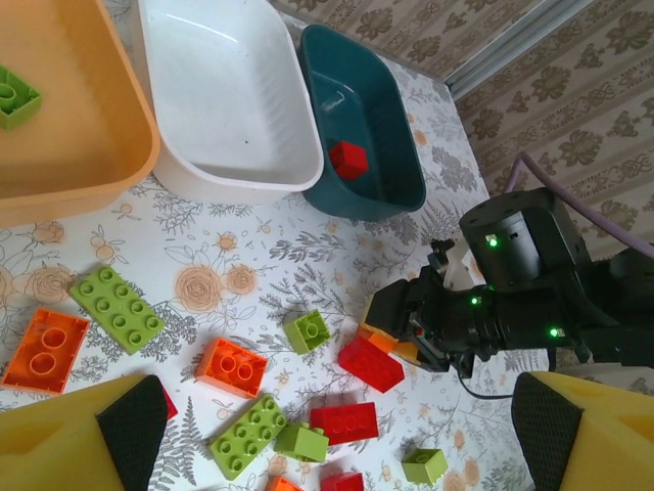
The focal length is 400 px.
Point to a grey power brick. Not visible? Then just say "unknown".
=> unknown
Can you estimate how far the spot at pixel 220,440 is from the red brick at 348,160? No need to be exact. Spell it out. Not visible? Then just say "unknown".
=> thirty-three centimetres
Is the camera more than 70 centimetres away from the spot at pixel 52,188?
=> no
